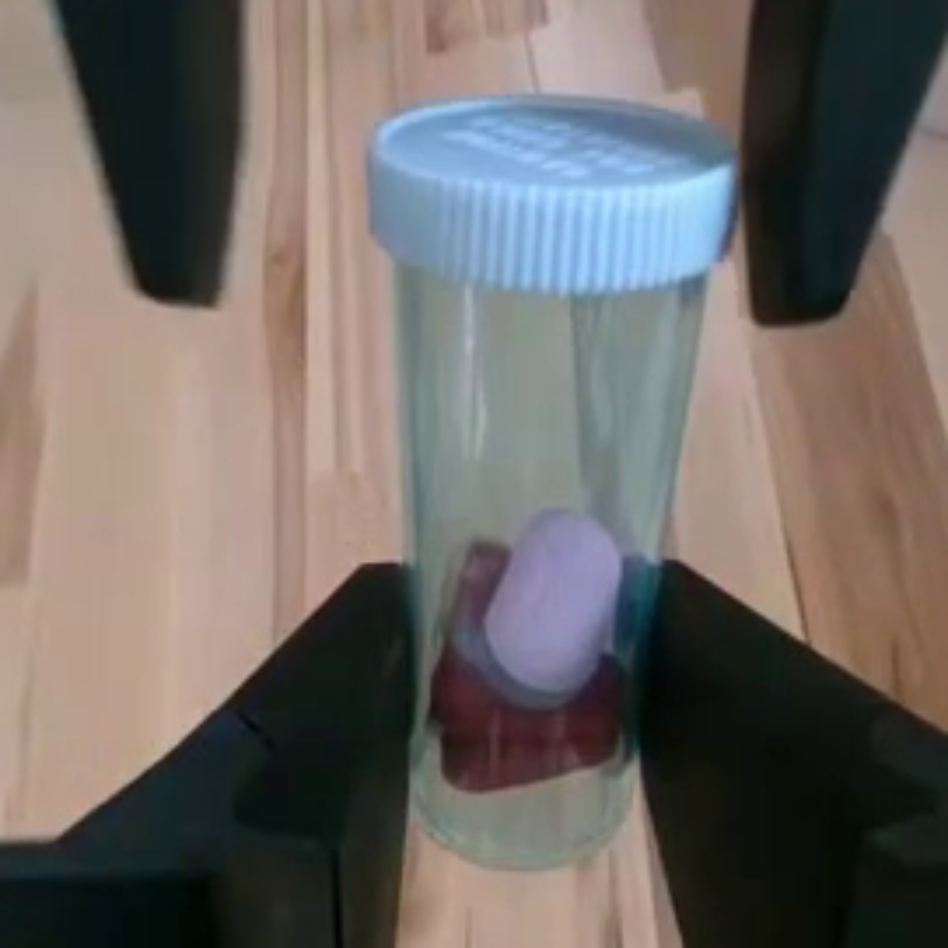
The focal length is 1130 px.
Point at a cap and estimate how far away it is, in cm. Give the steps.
Location: (547, 194)
Endpoints: (372, 194), (732, 194)
Apparent size = 732 - 372 = 360 px
Real size ≈ 2.4 cm
Distance from the camera = focal length · real size / apparent size = 1130 · 2.4 / 360 = 7.5 cm
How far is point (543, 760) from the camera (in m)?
0.091
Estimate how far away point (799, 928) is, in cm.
6.6
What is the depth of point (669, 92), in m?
0.353
